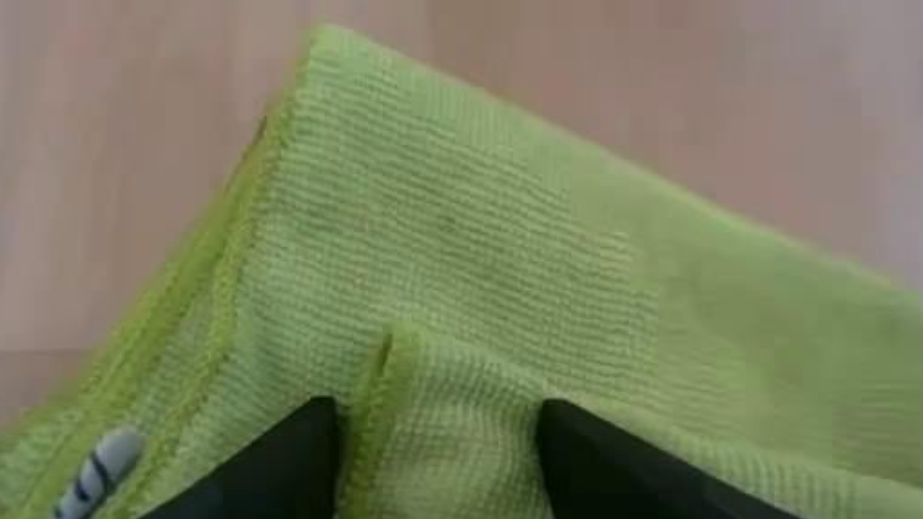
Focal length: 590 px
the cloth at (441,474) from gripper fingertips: 0.4 inches
